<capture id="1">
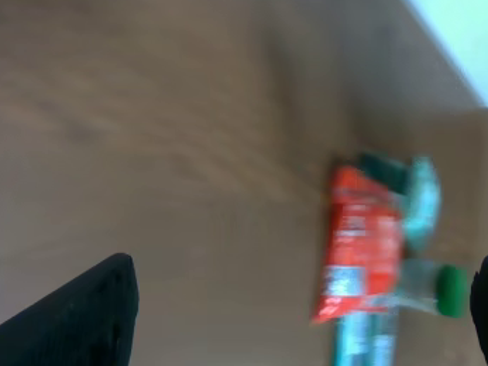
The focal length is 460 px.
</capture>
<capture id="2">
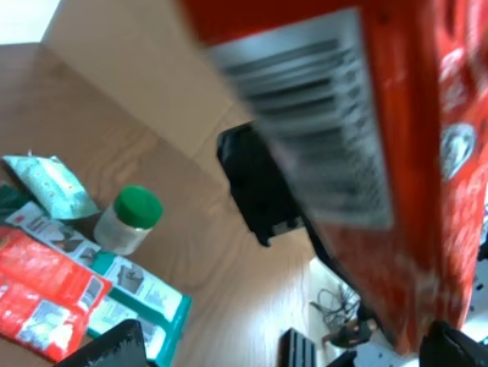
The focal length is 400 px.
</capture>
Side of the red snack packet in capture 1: right.
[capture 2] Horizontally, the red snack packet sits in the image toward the left.
